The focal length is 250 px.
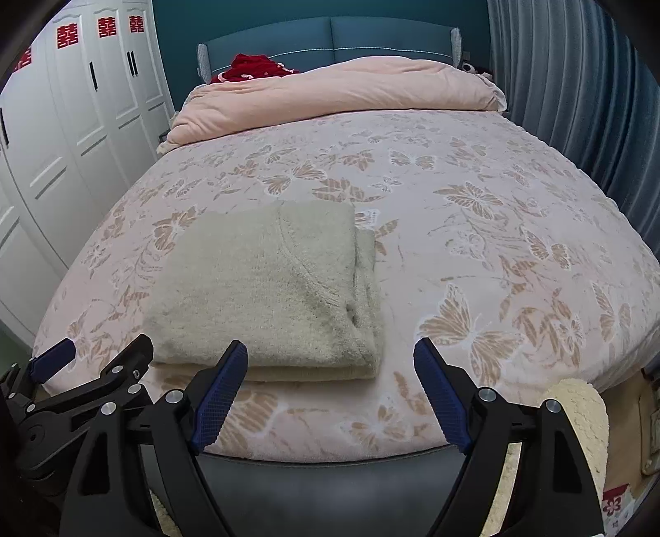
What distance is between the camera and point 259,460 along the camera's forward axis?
0.21 metres

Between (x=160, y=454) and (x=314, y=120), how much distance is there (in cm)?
105.3

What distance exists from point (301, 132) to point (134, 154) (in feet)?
4.58

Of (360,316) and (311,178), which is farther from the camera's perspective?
(311,178)

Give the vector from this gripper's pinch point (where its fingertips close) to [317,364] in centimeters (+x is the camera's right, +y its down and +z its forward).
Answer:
(-1.3, 3.5, 7.3)

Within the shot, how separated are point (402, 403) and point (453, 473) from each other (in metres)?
0.10

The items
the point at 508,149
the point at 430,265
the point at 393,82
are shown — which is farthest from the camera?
the point at 393,82

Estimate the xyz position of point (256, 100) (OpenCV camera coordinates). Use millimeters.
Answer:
(-305, -721, 829)

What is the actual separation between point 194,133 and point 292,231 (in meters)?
0.96

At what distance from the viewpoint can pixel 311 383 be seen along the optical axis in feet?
0.78

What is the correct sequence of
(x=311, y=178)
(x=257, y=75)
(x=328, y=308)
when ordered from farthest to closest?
1. (x=257, y=75)
2. (x=311, y=178)
3. (x=328, y=308)

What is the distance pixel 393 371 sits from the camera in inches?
9.47

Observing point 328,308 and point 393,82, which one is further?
point 393,82

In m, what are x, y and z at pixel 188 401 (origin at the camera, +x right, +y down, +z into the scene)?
(-0.049, 0.042, 0.070)

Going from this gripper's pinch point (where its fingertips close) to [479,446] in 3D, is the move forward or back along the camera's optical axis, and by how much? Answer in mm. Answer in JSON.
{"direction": "back", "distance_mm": 77}

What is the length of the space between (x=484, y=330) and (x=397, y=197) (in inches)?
11.39

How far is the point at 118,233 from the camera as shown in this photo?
475 mm

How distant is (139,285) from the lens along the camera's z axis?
0.35 m

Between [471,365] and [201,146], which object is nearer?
[471,365]

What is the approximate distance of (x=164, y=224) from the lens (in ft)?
1.54

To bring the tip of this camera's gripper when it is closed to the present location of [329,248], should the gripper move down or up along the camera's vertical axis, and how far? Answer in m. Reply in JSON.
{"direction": "up", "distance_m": 0.066}

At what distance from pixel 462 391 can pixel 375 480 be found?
19.5 centimetres

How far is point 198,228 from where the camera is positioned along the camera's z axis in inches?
12.53

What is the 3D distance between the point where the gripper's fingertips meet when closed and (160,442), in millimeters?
95

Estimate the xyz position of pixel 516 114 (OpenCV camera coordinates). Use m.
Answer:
(1.373, -1.216, 1.231)

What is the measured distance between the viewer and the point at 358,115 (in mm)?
882

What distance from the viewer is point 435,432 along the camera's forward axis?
0.21 meters
